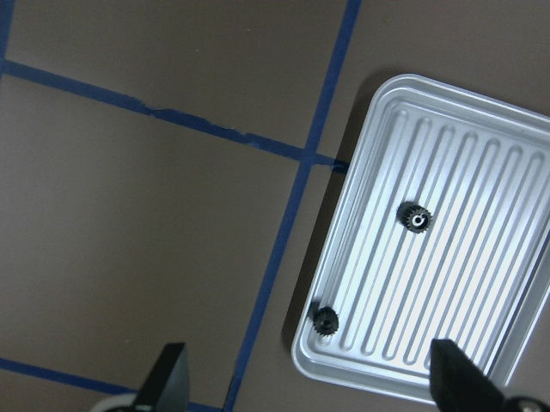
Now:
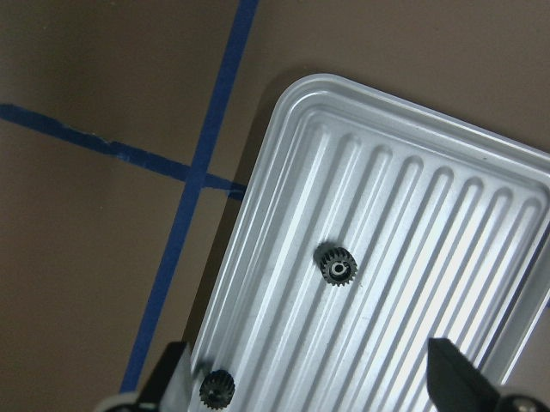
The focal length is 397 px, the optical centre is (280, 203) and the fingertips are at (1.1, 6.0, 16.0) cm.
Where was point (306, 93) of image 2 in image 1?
[391, 89]
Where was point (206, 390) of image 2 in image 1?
[318, 322]
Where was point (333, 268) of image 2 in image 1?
[414, 220]
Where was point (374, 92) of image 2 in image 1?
[443, 85]
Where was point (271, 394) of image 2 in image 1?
[365, 323]
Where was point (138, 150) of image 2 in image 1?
[265, 139]
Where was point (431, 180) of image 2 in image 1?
[484, 150]
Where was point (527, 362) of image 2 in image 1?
out of view
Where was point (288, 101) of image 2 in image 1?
[379, 96]
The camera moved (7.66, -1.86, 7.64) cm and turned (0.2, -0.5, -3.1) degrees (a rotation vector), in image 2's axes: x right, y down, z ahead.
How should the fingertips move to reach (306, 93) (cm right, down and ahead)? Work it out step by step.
In image 1: (391, 89)
Lens distortion: small
Corrected for the turn = (391, 89) rotated by (-0.2, 0.5, 3.1) degrees = (401, 96)
Disparity in x = 401 - 306 = 95 px
Pixels from centre = 401 - 280 = 121 px
Depth = (focal length * move right - pixels from centre * move ahead) / disparity = (397 * 7.66 - 121 * 7.64) / 95 = (3041.02 - 924.44) / 95 = 2116.58 / 95 = 22.3 cm
Right of the camera = (x - centre x) * depth / focal length = (306 - 280) * 22.3 / 397 = 1.5 cm
Down from the camera = (y - centre y) * depth / focal length = (93 - 203) * 22.3 / 397 = -6.2 cm
From the fingertips = (right, down, depth) - fingertips = (1.5, -6.2, 22.3) - (1.1, 6.0, 16.0) = (0.4, -12.2, 6.3) cm
Is that point where the fingertips would close? no
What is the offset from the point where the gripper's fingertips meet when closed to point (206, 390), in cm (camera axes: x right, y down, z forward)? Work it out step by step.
In image 1: (318, 322)
Lens distortion: small
Corrected for the turn = (318, 322) rotated by (-0.2, 0.5, 3.1) degrees = (315, 326)
Disparity in x = 315 - 206 = 109 px
Pixels from centre = 315 - 280 = 35 px
Depth = (focal length * move right - pixels from centre * move ahead) / disparity = (397 * 7.66 - 35 * 7.64) / 109 = (3041.02 - 267.4) / 109 = 2773.62 / 109 = 25.4 cm
Right of the camera = (x - centre x) * depth / focal length = (206 - 280) * 25.4 / 397 = -4.7 cm
Down from the camera = (y - centre y) * depth / focal length = (390 - 203) * 25.4 / 397 = 12.0 cm
From the fingertips = (right, down, depth) - fingertips = (-4.7, 12.0, 25.4) - (1.1, 6.0, 16.0) = (-5.8, 6.0, 9.4) cm
Is that point where the fingertips would close? no
